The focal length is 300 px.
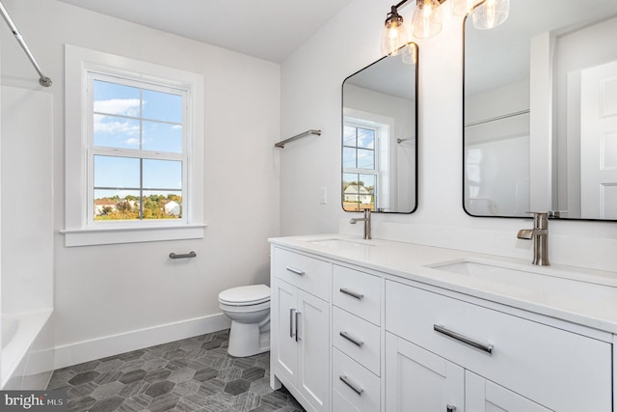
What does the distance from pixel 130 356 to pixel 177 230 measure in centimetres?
97

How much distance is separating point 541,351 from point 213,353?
2.12 m

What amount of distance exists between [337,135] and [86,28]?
1936 mm

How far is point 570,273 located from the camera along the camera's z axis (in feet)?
3.01

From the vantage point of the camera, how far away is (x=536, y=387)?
638 millimetres

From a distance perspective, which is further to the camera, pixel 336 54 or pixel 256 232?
pixel 256 232

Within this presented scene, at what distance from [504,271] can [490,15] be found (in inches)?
39.5

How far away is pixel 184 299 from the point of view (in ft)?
8.10

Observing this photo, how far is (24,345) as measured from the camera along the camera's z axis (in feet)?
4.86

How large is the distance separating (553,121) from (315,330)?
1268mm

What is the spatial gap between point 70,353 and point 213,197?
146cm

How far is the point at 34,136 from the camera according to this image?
6.30ft

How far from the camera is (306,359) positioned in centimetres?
146

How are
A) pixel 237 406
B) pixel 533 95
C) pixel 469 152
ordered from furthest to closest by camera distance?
pixel 237 406 → pixel 469 152 → pixel 533 95

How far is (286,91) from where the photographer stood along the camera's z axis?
2814 millimetres

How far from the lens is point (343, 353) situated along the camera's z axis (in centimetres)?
121

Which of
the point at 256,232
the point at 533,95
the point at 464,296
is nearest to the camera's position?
the point at 464,296

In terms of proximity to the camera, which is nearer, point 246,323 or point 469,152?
point 469,152

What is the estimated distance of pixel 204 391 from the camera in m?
1.74

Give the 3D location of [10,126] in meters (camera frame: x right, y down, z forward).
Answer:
(-1.85, -0.49, 1.83)

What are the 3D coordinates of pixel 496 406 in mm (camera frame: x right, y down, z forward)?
(455, 486, 716)

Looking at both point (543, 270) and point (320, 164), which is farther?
point (320, 164)

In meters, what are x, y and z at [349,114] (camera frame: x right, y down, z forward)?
(0.28, -0.62, 2.00)
